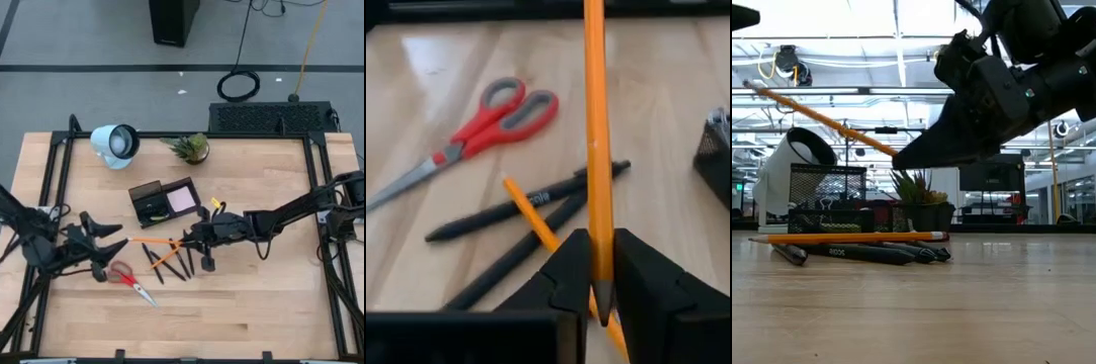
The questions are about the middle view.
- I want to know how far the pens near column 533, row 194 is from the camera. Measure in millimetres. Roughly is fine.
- Approximately 221 mm
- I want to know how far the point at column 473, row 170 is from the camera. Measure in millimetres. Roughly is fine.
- Approximately 255 mm
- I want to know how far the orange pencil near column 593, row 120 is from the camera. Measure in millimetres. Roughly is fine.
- Approximately 109 mm
